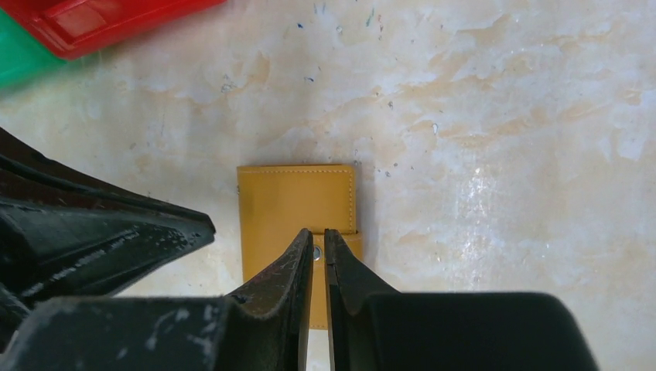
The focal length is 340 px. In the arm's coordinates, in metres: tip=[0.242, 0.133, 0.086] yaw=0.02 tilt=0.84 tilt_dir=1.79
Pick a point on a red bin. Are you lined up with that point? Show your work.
Red bin: pixel (76, 26)
Going straight down, the gripper lands at: (340, 217)
Offset right in the image ≈ -0.157 m
Offset up in the image ≈ 0.114 m
Image right, in the arm's axes = (cos(yaw), sin(yaw)) = (cos(0.02), sin(0.02)) = (1.000, 0.020)
Image up, in the arm's axes = (-sin(yaw), cos(yaw)) = (-0.020, 1.000)
Move = offset right * image right + offset up * image up = -0.157 * (1.000, 0.020) + 0.114 * (-0.020, 1.000) = (-0.159, 0.111) m
Goal = tip + move = (0.242, 0.133) + (-0.159, 0.111) = (0.083, 0.244) m
Length of the move = sqrt((-0.159)^2 + 0.111^2) = 0.194 m
Lined up (within 0.02 m)? 0.194 >= 0.02, so no
